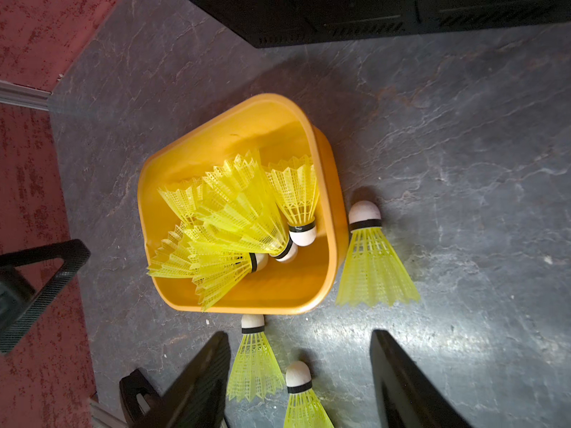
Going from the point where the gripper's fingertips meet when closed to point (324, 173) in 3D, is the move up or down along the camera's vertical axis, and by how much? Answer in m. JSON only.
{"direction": "up", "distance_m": 0.075}

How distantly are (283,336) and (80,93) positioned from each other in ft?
1.981

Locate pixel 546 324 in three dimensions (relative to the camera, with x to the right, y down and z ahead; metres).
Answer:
(0.179, 0.071, 0.155)

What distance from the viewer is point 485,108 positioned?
16.2cm

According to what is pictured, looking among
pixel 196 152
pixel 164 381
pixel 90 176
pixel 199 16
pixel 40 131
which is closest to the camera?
pixel 196 152

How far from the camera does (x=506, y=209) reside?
161 millimetres

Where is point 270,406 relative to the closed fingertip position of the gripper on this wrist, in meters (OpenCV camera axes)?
(-0.024, 0.176, 0.211)

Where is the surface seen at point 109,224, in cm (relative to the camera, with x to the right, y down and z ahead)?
(-35.0, 1.8, 50.2)

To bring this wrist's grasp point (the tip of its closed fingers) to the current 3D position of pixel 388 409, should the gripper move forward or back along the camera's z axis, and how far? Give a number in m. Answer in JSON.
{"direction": "back", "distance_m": 0.019}

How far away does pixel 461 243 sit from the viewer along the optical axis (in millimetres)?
178

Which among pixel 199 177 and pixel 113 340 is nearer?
pixel 199 177

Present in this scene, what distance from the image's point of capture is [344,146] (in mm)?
221

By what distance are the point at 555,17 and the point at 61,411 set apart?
101.3 centimetres

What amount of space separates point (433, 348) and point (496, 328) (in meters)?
0.049

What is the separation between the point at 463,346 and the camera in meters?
0.184

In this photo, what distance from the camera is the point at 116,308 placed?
52.0cm

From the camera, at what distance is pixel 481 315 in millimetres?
175

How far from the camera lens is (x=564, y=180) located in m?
0.144

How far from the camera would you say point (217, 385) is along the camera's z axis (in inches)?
3.18

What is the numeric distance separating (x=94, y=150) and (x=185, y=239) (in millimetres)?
396

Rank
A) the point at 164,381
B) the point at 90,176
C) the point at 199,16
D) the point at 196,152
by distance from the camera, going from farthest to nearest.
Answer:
1. the point at 90,176
2. the point at 164,381
3. the point at 199,16
4. the point at 196,152

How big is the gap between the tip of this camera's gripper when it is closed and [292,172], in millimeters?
125

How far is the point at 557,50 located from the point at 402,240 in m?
0.150

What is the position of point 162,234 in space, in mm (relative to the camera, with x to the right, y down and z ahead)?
(-153, 24, 313)

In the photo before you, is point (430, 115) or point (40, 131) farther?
point (40, 131)

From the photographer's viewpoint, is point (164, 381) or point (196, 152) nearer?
point (196, 152)

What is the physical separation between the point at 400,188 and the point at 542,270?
10.5 centimetres
